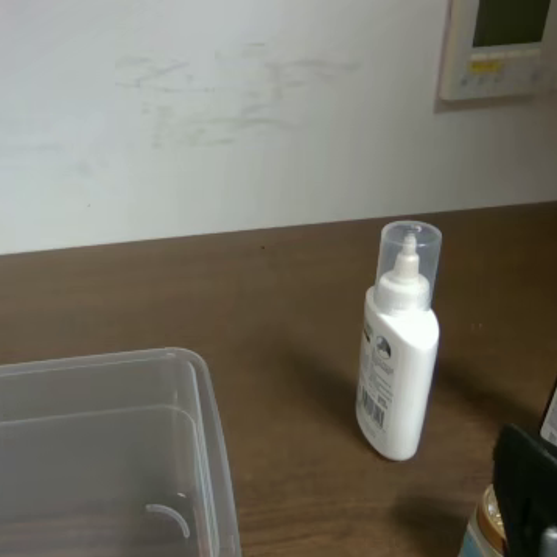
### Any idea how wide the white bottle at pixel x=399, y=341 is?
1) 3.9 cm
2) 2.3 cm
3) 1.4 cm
1

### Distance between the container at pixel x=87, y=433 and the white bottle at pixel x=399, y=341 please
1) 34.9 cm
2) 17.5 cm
2

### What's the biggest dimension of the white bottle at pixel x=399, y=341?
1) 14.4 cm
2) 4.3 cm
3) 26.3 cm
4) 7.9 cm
1

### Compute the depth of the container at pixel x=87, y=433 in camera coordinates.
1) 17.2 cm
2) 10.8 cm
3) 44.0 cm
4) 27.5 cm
4

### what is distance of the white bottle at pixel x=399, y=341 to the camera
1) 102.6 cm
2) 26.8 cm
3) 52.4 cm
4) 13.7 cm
2

